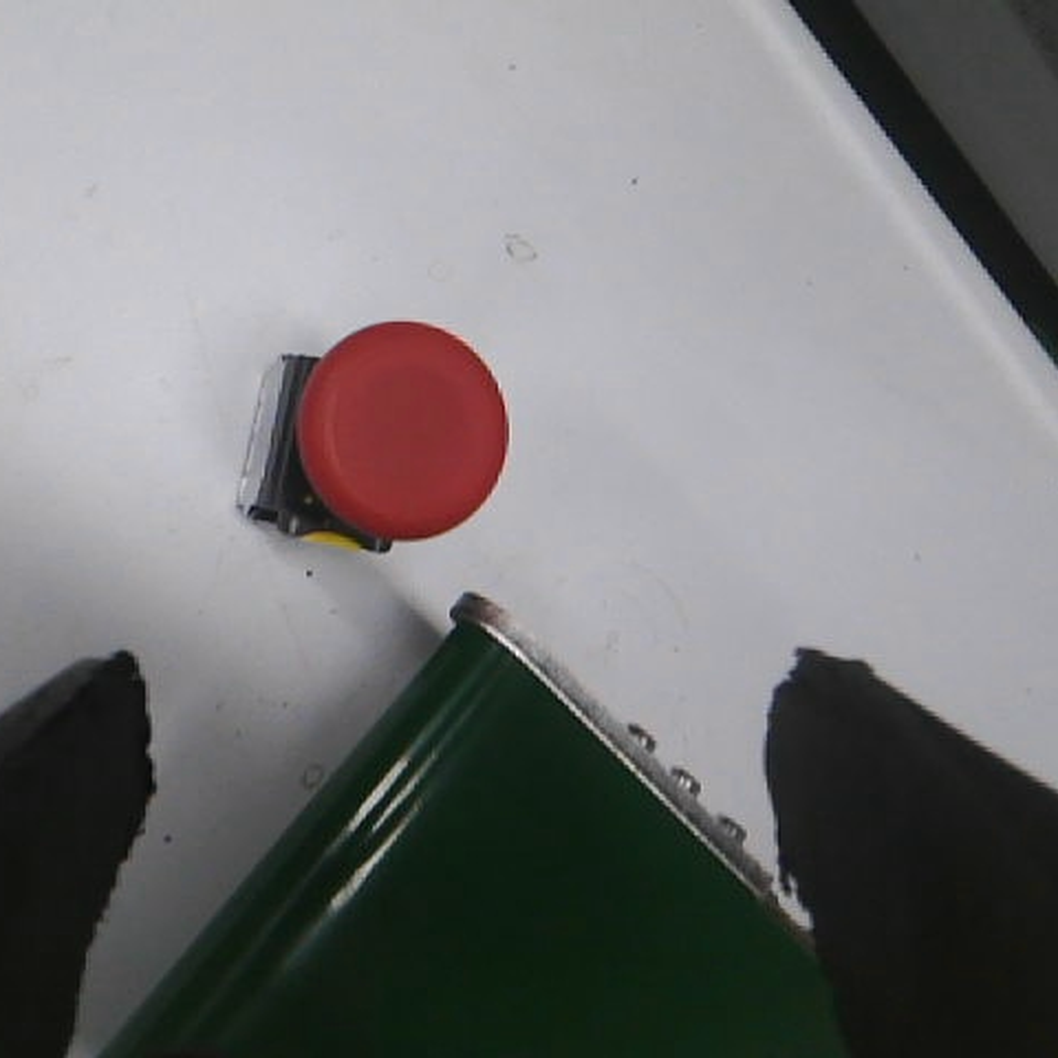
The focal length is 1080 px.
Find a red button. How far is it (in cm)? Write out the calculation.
Position in the image: (402, 419)
Endpoints: (401, 322), (401, 538)
Apparent size = 538 − 322 = 216 px
True size ≈ 3.8 cm
Distance = focal length × true size ÷ apparent size = 1080 × 3.8 ÷ 216 = 19.0 cm
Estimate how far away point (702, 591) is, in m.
0.294
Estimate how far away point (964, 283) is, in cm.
33.5
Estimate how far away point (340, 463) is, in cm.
18.3
